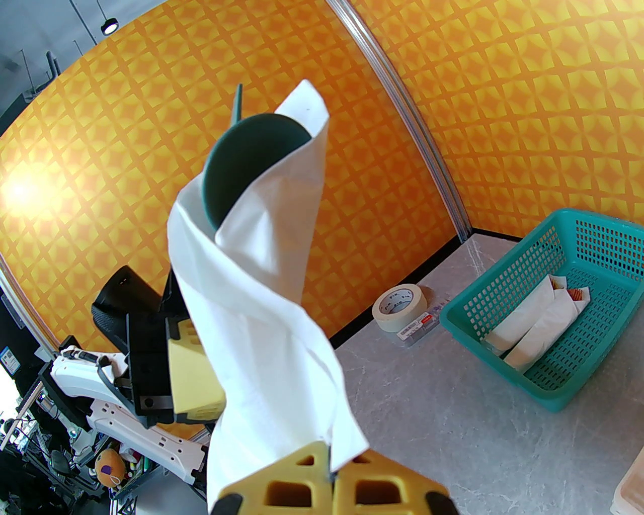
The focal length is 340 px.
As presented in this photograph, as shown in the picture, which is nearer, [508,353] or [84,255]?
[508,353]

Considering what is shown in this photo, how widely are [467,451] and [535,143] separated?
21.46 inches

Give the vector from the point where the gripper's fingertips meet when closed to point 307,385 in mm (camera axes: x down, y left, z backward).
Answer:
(-19, 8, -1)

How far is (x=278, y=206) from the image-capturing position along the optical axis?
99 millimetres

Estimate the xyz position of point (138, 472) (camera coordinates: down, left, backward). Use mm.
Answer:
(528, 512, -681)

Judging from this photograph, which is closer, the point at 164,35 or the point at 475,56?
the point at 475,56

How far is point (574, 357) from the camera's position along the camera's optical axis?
389 mm

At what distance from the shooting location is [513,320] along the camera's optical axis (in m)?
0.494

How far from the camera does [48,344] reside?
539mm

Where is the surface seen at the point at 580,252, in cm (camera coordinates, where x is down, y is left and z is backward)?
(-4.8, -48.0, -49.9)

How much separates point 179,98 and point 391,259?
24.85 inches

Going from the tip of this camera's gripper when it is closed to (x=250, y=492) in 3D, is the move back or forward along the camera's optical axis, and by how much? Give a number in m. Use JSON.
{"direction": "back", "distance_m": 0.029}

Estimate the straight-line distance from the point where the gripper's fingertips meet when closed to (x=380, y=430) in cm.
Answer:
47.1

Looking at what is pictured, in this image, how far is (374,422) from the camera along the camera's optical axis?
529 millimetres

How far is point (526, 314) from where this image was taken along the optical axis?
1.601 feet

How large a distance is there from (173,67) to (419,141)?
0.607 metres

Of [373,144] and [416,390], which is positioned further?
[373,144]

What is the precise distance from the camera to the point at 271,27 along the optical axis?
1.964 ft

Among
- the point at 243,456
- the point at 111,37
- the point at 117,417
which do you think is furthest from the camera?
the point at 111,37

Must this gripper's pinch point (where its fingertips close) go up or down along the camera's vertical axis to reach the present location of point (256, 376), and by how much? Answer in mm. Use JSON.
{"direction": "up", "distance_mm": 20}

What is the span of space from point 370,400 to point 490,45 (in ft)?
2.255

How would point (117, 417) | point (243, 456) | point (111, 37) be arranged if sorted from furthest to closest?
1. point (111, 37)
2. point (117, 417)
3. point (243, 456)

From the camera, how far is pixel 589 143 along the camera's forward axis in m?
0.390

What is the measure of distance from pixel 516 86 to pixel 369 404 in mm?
637

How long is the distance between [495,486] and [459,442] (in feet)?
0.318

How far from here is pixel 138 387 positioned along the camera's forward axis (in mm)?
172

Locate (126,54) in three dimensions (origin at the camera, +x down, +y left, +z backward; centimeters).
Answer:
(-49.1, 44.3, -50.0)
